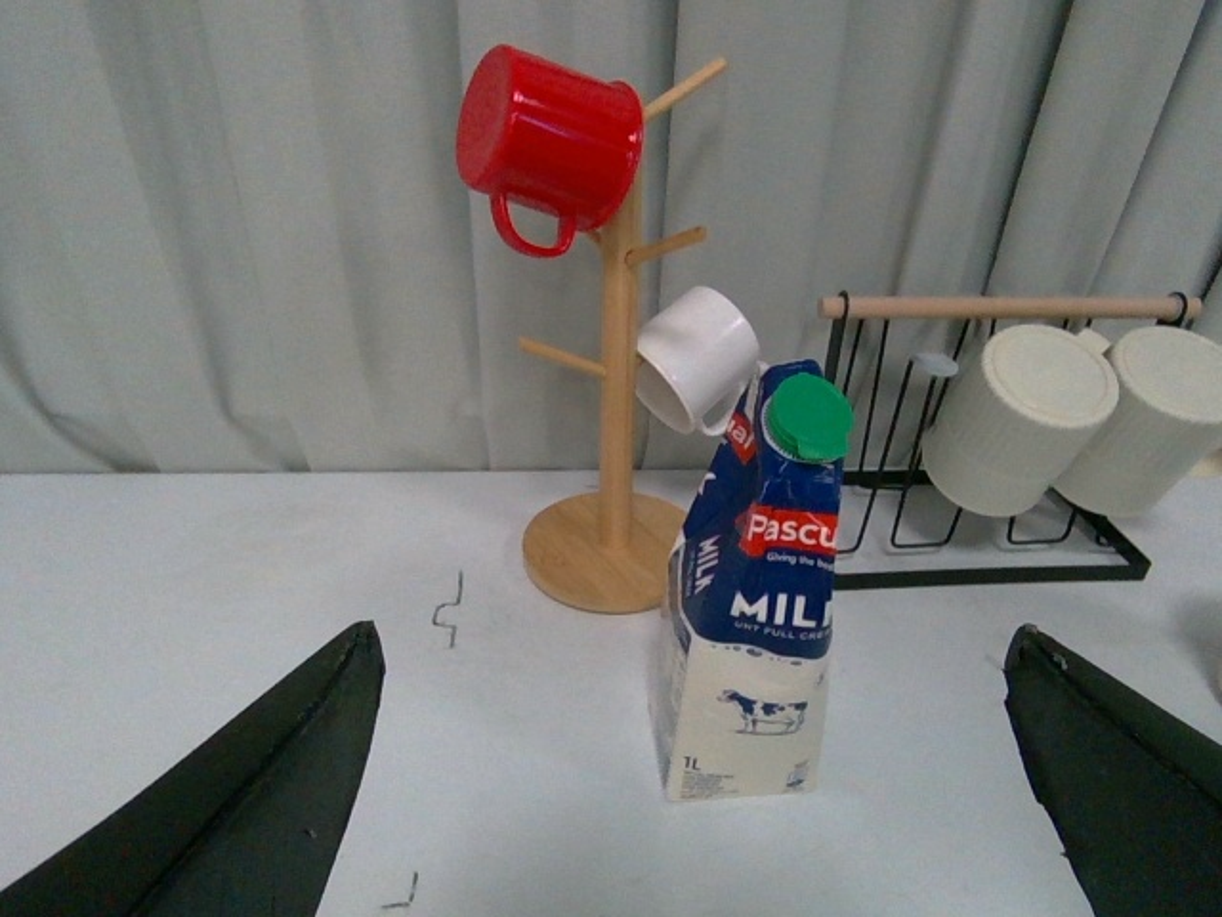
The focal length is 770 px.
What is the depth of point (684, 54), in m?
0.434
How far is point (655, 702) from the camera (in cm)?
42.4
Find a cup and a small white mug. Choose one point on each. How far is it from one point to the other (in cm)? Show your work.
Cup: pixel (548, 134), depth ≈ 34.1 cm
Small white mug: pixel (1165, 428), depth ≈ 42.4 cm
Offset in the image plane ≈ 36.2 cm
Depth offset = 42.4 − 34.1 = 8.3 cm
Distance = √(offset in the image plane² + depth offset²) = √(36.2² + 8.3²) = 37.1 cm
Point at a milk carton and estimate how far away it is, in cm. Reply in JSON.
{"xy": [739, 667], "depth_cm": 30.9}
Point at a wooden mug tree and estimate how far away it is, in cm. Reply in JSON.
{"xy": [596, 549], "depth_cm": 52.0}
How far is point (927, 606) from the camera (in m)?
0.498
